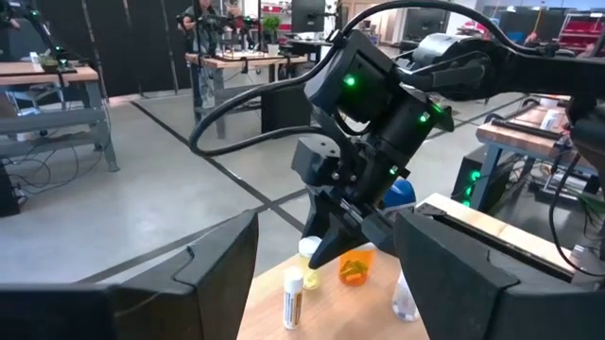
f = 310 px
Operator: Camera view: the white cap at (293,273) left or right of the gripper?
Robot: left
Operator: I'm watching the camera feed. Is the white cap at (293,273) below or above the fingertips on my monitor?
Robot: below
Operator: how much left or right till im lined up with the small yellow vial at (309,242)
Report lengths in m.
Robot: left by 0.005
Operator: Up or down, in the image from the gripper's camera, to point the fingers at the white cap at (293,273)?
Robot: down
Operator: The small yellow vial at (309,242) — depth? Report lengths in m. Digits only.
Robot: 0.346
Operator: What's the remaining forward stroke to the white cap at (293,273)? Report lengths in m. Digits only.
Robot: 0.146
